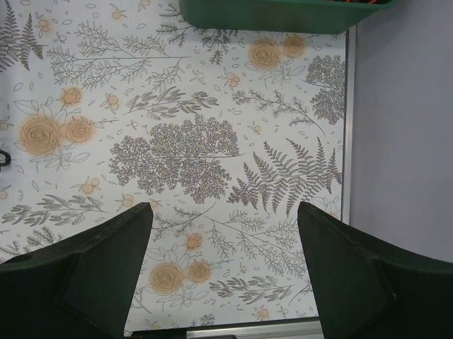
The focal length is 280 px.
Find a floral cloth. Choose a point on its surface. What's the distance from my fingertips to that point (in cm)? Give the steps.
Where the fingertips would meet: pixel (224, 208), depth: about 14.9 cm
Floral cloth: pixel (131, 105), depth: about 32.3 cm
Forward = object depth - fingertip depth = 32.3 - 14.9 = 17.4 cm
Right of the fingertips: about -11.0 cm
Down from the fingertips: about -9.7 cm
Total distance = sqrt(forward^2 + right^2 + down^2) = sqrt(17.4^2 + (-11.0)^2 + (-9.7)^2) = 22.8 cm
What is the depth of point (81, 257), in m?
0.078
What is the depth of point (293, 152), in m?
0.358
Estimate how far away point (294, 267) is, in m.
0.366
